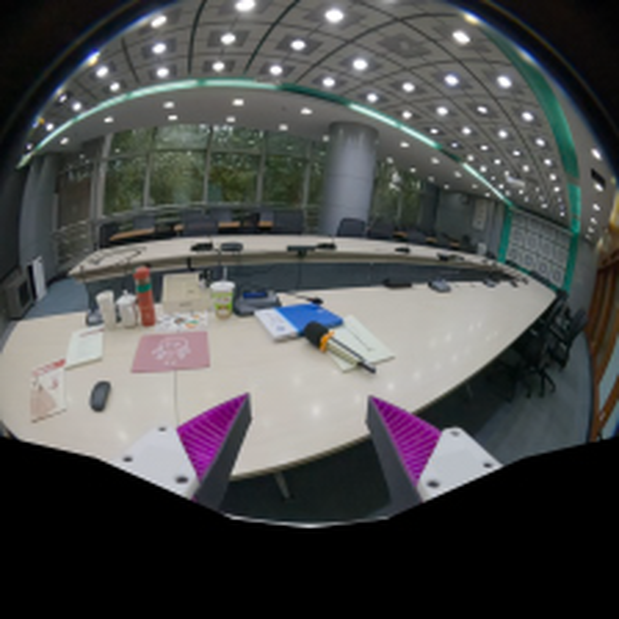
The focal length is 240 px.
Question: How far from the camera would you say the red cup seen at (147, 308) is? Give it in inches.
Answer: It's roughly 29.5 in from the lens.

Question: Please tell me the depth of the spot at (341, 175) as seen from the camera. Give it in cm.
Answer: Maybe 399.2 cm.

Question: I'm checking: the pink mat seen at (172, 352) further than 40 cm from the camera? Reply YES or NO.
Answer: YES

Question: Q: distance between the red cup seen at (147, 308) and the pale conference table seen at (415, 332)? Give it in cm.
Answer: roughly 107.5 cm

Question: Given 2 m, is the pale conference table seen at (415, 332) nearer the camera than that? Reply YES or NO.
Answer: YES

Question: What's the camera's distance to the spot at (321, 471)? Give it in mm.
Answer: Somewhere near 1098 mm.

